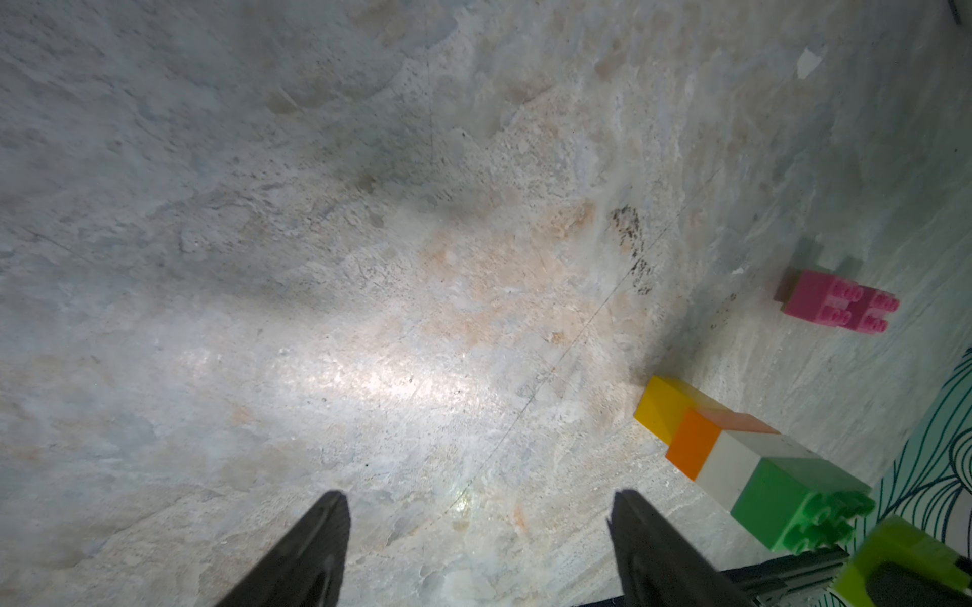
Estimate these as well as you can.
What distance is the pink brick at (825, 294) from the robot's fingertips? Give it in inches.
10.8
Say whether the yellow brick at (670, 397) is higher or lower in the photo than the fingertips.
higher
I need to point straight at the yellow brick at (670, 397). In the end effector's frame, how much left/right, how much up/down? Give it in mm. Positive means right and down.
[+120, +56]
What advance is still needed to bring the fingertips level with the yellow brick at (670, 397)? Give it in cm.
10.7
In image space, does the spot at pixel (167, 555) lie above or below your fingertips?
below
